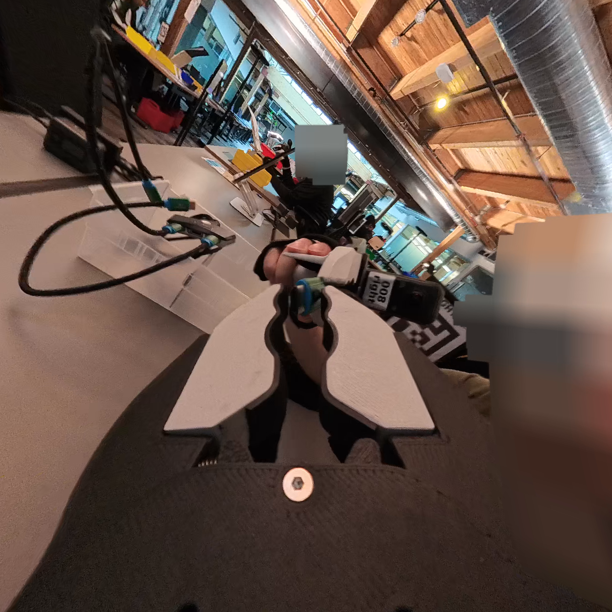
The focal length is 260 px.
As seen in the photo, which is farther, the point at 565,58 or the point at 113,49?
the point at 113,49

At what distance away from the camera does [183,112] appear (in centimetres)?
425.1

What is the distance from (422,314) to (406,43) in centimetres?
587.7

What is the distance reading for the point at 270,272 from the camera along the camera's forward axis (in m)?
0.258

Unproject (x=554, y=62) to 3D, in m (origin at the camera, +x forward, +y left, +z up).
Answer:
(1.777, -1.720, 1.682)

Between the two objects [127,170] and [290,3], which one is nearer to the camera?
[127,170]

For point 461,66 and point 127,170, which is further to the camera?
point 461,66

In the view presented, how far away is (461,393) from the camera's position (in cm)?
7.2

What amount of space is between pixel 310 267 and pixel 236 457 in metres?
0.177

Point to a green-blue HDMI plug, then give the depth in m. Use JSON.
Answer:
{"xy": [309, 293], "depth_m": 0.137}

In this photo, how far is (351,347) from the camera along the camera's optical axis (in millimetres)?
88

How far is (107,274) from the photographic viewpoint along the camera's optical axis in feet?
1.187

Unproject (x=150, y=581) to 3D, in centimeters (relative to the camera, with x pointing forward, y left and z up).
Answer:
(3.9, 2.4, -4.2)

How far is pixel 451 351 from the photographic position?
0.812m

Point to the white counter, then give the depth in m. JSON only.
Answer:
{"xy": [66, 331], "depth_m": 0.270}

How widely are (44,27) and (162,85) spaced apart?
4.145m

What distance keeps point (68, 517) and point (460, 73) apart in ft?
18.165

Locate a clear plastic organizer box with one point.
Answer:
[142, 245]

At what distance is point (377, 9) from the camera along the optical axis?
155.31 inches

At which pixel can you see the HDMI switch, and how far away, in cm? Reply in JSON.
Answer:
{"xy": [198, 227], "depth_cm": 38.0}

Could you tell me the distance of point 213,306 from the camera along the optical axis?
385 mm
